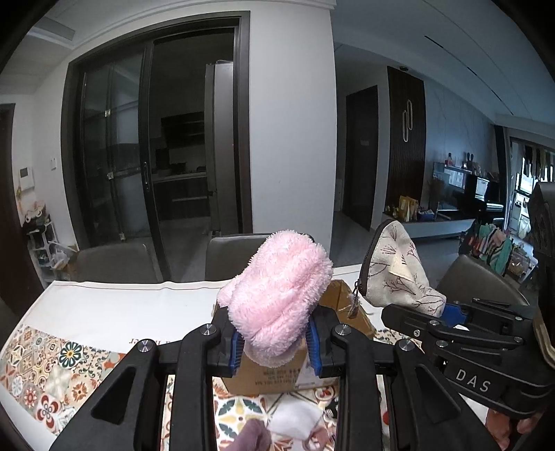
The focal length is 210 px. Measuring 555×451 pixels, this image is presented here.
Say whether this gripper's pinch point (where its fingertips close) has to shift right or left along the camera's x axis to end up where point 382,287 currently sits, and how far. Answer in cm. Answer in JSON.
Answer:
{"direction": "right", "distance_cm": 8.4}

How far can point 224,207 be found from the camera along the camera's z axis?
5.107 feet

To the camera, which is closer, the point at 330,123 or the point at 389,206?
the point at 330,123

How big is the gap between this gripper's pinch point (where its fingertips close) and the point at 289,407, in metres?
0.29

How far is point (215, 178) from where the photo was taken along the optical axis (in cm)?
150.2

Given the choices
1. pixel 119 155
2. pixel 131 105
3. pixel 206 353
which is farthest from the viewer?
pixel 119 155

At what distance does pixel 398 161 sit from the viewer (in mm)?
2193

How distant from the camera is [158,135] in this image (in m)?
2.81

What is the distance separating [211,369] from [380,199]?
2.87m

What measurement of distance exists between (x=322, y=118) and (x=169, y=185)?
2627mm

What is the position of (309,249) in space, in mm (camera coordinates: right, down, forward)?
(15, 6, 91)

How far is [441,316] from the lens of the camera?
0.12 m

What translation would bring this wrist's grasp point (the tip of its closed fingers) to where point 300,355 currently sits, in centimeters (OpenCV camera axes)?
(3.4, 12.3, 12.0)

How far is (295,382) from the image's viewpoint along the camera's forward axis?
286 mm

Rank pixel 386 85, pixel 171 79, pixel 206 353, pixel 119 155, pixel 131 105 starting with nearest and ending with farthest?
pixel 206 353, pixel 131 105, pixel 119 155, pixel 386 85, pixel 171 79

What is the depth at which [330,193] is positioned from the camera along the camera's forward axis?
1.45 metres

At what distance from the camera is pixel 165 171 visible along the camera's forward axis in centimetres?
312.9

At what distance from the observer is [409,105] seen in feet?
6.03

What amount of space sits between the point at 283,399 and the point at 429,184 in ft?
10.00

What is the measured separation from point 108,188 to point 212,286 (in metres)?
1.38

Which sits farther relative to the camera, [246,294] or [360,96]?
[360,96]

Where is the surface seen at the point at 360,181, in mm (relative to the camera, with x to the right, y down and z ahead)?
(1293, -823, 2977)

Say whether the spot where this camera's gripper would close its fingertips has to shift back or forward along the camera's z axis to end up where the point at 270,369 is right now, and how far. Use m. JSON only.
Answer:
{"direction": "forward", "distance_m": 0.131}

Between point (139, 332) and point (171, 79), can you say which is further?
point (171, 79)

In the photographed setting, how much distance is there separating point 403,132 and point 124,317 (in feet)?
9.50

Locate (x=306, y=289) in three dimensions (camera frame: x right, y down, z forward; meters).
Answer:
(0.012, 0.021, 0.082)

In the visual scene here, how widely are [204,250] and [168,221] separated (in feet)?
4.44
